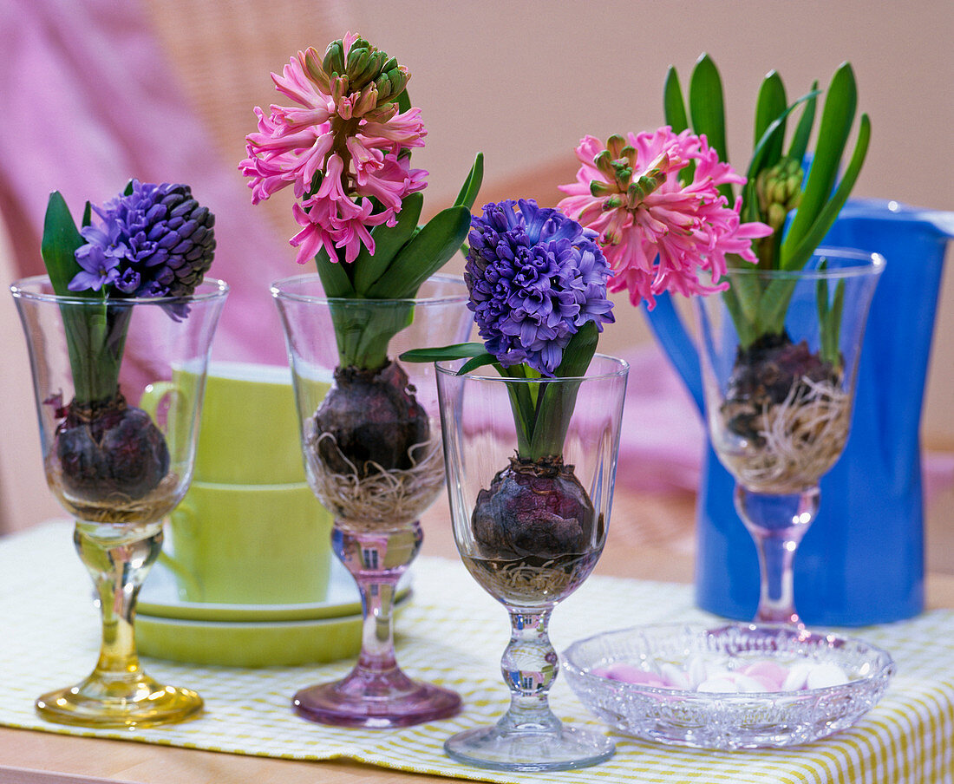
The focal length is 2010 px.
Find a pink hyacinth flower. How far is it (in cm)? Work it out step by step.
Position in the image: (334, 160)
Opposite edges: (283, 70), (372, 251)
Size in pixels = sqrt((372 - 283)^2 + (251 - 70)^2) = 202 px
Real size ≈ 7.8 cm
Distance from the camera = focal length * real size / size in pixels = 2010 * 7.8 / 202 = 77.6 cm
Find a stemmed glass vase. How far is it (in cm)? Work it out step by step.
Position in the image: (371, 469)
Opposite edges: (368, 302), (379, 725)
Size in pixels = sqrt((379 - 368)^2 + (725 - 302)^2) = 423 px
Real size ≈ 17.7 cm
Distance from the camera = focal length * real size / size in pixels = 2010 * 17.7 / 423 = 84.1 cm
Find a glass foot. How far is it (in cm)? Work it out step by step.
Position in the image: (530, 748)
Opposite edges: (444, 748), (616, 748)
Size in pixels = 616 - 444 = 172 px
Real size ≈ 6.8 cm
Distance from the camera = focal length * real size / size in pixels = 2010 * 6.8 / 172 = 79.5 cm
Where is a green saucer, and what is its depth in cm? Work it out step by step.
Position in the image: (251, 640)
Opposite edges: (137, 642), (407, 604)
Size in pixels = sqrt((407 - 137)^2 + (642 - 604)^2) = 273 px
Real size ≈ 12.5 cm
Distance from the camera = focal length * real size / size in pixels = 2010 * 12.5 / 273 = 92.0 cm
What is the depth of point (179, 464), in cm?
84.7
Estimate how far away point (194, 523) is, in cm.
93.3
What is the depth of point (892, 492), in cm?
105.4
